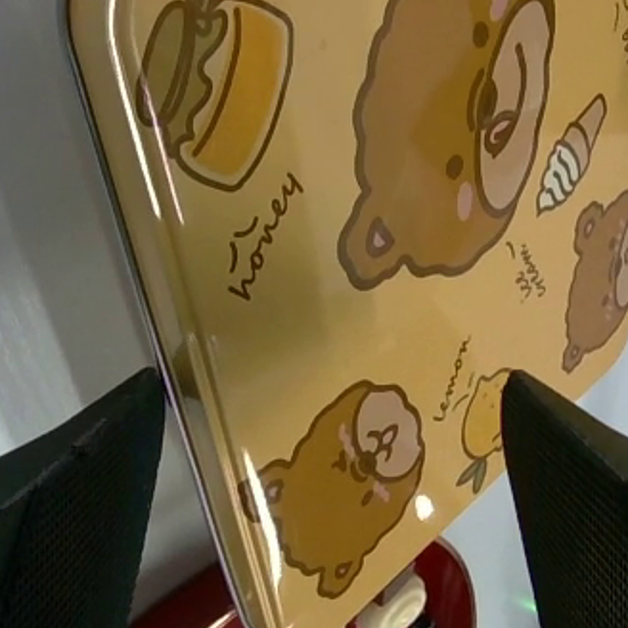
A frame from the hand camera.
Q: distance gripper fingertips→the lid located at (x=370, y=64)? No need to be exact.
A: Estimated at 0.06 m.
